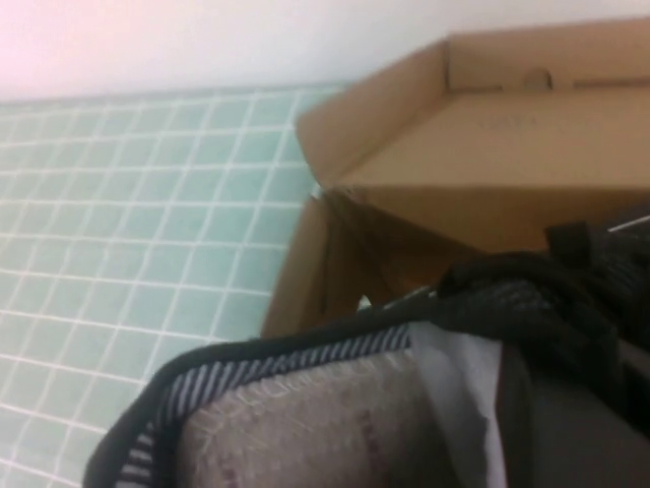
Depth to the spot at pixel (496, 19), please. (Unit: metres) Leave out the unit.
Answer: 0.432
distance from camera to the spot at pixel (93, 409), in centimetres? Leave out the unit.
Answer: 49.1
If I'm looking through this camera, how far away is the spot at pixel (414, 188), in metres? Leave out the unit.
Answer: 0.308
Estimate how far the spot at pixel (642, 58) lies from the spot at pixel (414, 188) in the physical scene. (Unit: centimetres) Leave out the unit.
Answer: 21.5
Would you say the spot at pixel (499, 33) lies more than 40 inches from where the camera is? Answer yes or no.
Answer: no
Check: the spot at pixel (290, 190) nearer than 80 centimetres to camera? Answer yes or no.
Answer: yes
